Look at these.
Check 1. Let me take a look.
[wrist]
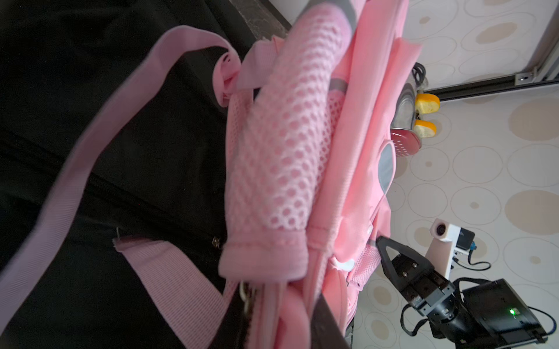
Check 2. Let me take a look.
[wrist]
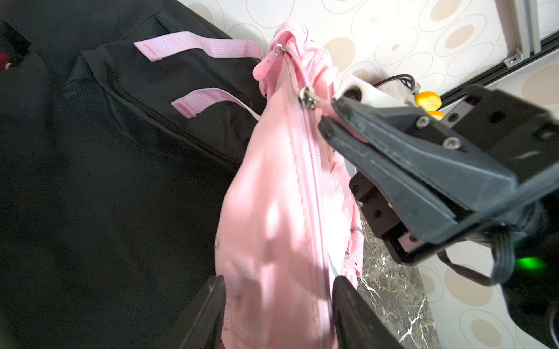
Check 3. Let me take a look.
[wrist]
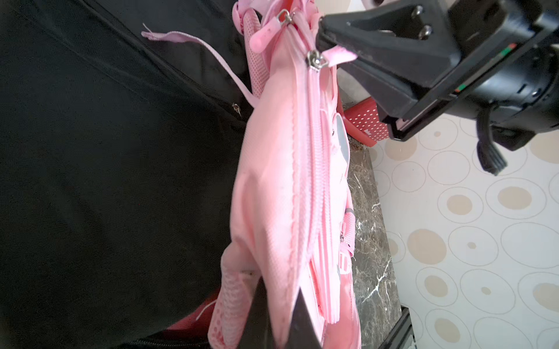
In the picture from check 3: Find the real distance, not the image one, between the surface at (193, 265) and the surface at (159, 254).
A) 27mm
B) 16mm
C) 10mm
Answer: A
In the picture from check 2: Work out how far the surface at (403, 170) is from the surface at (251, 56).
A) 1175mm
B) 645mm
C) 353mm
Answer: C
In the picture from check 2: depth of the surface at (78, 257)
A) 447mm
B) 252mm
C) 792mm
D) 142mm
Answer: D
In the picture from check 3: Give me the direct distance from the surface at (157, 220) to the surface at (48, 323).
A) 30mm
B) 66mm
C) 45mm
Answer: B
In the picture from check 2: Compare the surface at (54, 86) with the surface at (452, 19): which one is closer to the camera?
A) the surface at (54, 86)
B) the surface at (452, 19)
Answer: A
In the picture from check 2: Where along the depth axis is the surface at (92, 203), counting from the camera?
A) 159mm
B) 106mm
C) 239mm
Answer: A
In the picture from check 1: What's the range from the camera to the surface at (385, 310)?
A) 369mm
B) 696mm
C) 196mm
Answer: B
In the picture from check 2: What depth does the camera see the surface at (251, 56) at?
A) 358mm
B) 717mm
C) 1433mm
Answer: A
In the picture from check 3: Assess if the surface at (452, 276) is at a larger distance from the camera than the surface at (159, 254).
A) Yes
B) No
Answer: A
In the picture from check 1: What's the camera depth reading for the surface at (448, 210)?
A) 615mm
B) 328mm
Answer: A
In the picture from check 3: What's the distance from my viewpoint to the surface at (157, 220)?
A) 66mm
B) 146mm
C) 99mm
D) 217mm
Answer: B
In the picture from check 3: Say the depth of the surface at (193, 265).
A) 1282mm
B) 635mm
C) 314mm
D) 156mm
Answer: D
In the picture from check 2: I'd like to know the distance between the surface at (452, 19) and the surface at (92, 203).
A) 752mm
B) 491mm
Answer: A
